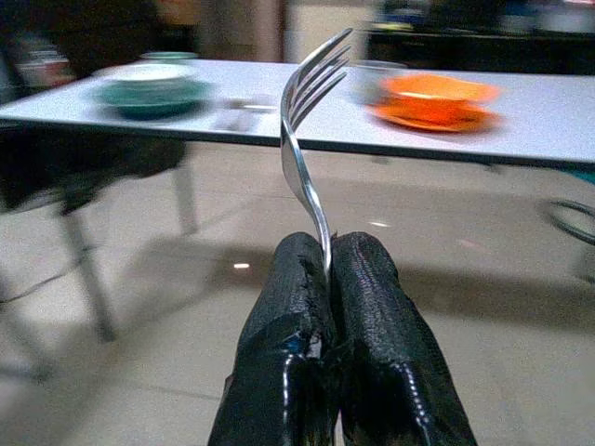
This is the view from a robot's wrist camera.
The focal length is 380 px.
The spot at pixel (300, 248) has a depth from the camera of 8.3 centimeters.
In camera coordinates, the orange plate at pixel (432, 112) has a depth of 63.3 centimeters.
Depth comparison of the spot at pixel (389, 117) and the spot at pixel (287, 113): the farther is the spot at pixel (389, 117).
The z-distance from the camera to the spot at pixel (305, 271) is 7.4 centimeters.
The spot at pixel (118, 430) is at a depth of 85.3 centimeters.
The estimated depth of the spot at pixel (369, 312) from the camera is 6.6 centimeters.
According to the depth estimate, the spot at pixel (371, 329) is 6.3 centimeters from the camera.
